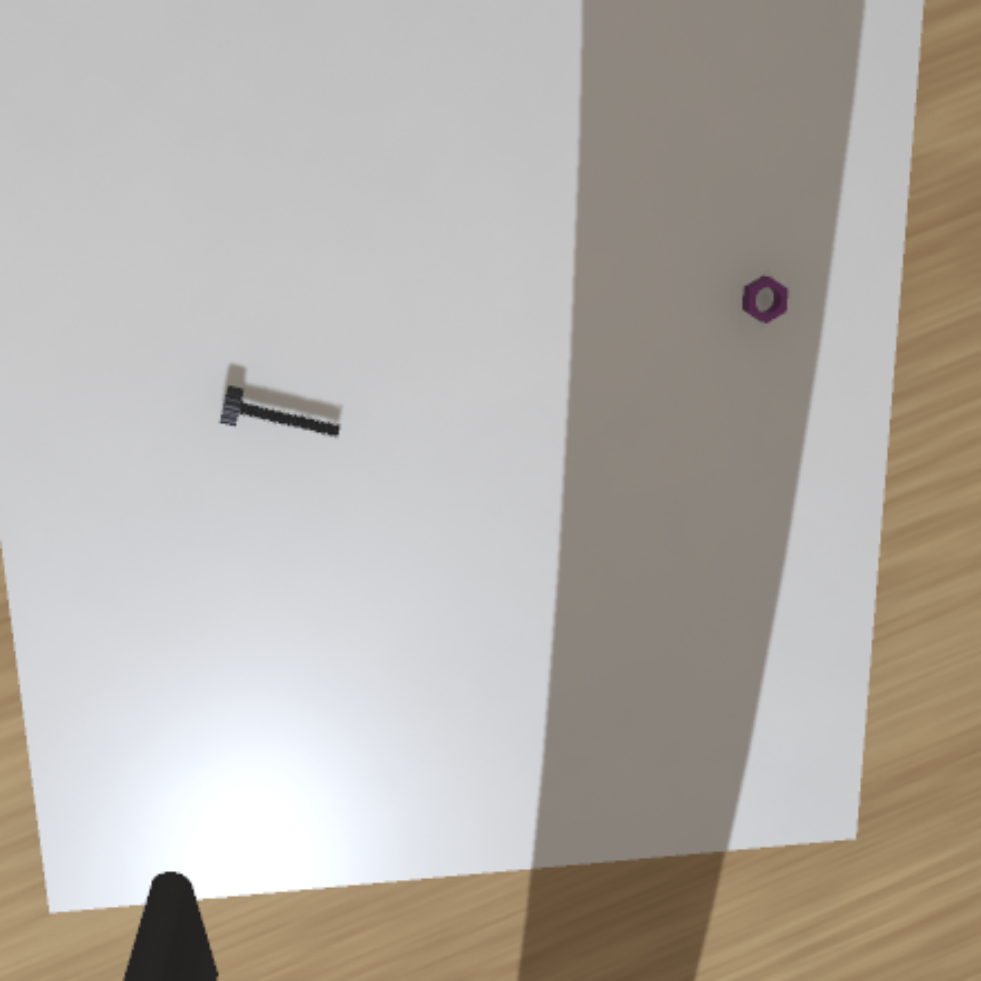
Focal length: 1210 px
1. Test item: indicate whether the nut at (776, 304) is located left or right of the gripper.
right
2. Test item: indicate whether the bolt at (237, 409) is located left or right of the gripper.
left
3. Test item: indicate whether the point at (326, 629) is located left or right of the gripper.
left
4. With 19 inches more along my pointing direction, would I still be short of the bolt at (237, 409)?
No.
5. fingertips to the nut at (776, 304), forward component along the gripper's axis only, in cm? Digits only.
28.1
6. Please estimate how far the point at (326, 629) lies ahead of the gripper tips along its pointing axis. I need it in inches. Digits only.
8.7
